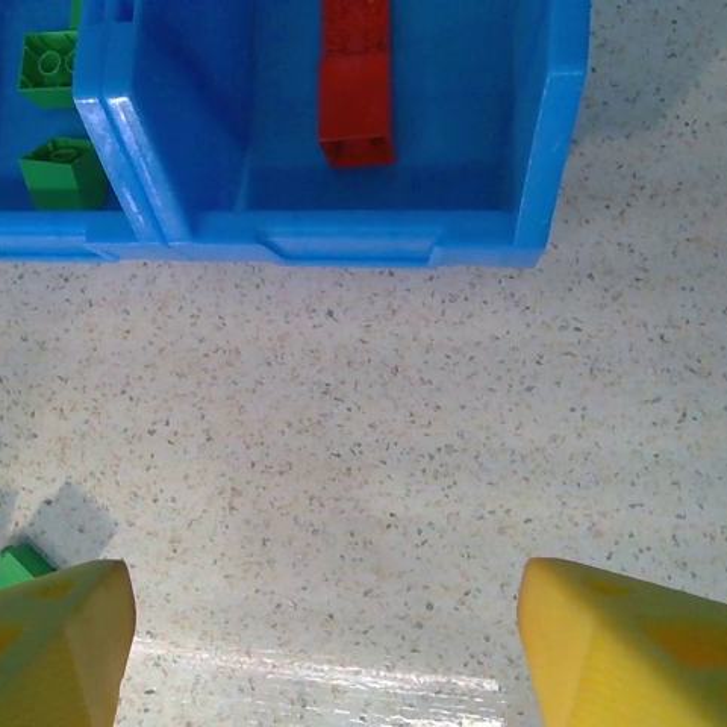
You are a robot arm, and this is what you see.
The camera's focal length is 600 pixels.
Supposing the image were spun a quarter turn four times, would the red lego at (x=355, y=135) lie to the right or left of the green brick at (x=49, y=52)? Answer: Right.
Pick the item nearer the photo's right edge: the red lego at (x=355, y=135) or the green brick at (x=49, y=52)? Answer: The red lego.
